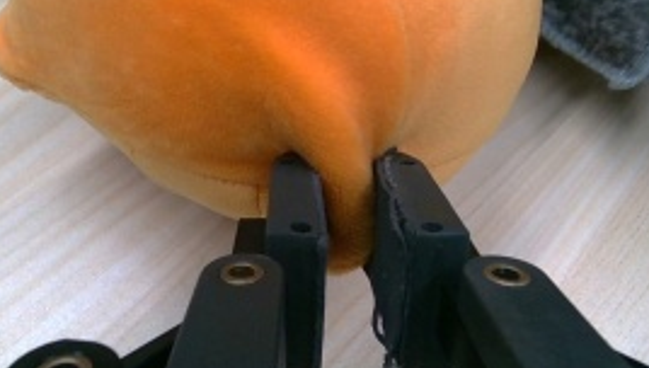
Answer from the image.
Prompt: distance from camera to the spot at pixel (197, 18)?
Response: Its depth is about 0.08 m.

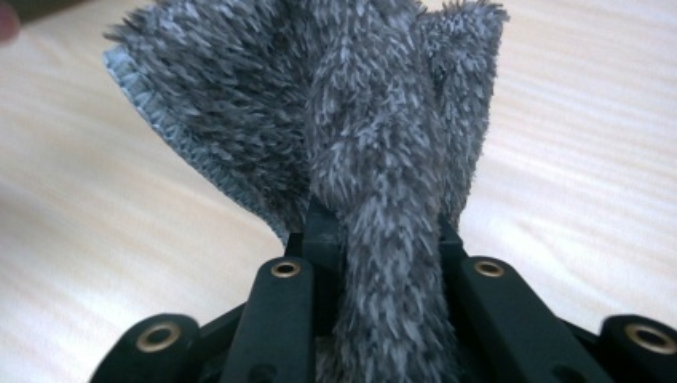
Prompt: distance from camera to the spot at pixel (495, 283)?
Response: Its depth is about 0.07 m.

